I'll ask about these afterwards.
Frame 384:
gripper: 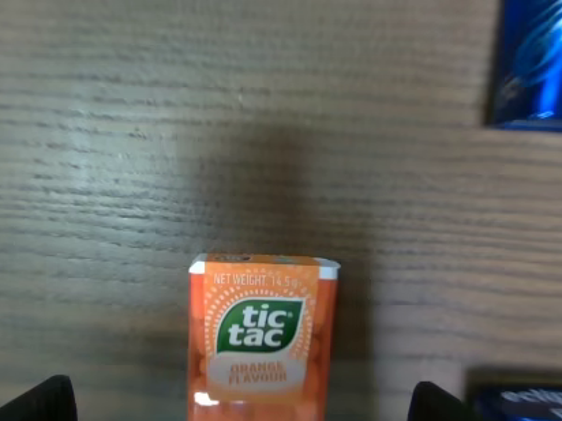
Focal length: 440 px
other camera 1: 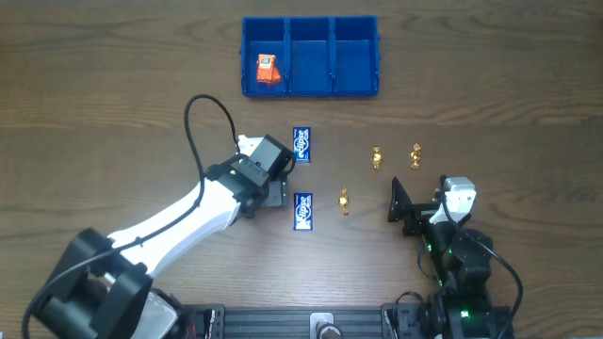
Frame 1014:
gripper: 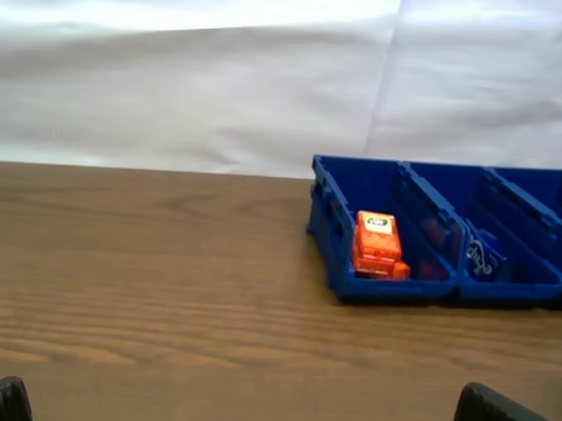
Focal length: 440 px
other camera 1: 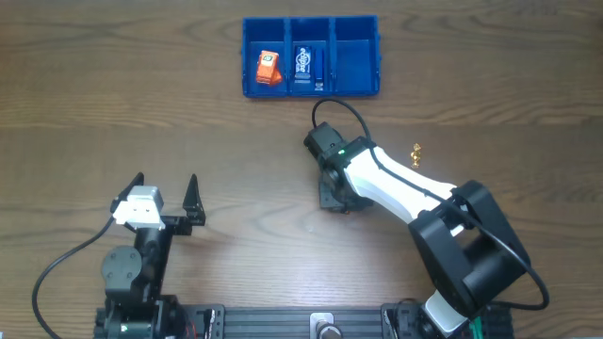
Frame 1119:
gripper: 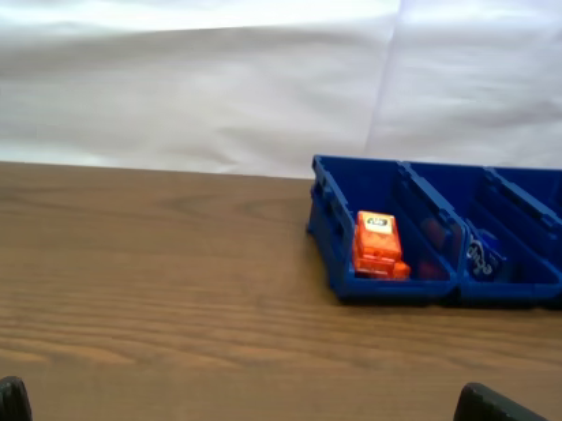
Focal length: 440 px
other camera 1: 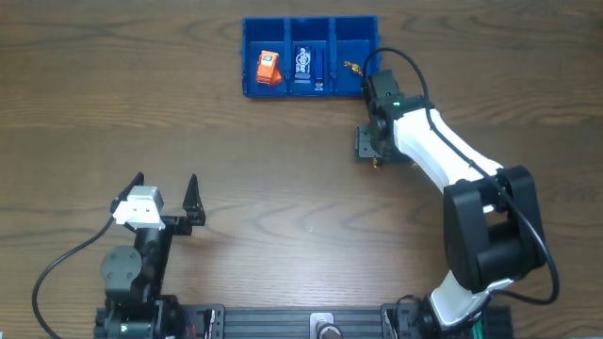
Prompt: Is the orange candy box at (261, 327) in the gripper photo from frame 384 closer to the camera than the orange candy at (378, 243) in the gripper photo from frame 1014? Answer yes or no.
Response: yes

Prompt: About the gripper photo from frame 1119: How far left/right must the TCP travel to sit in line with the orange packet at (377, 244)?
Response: right: 11.2 centimeters

